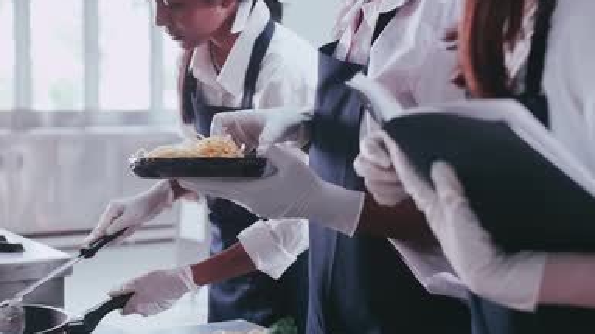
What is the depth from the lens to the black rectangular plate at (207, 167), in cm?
184.9
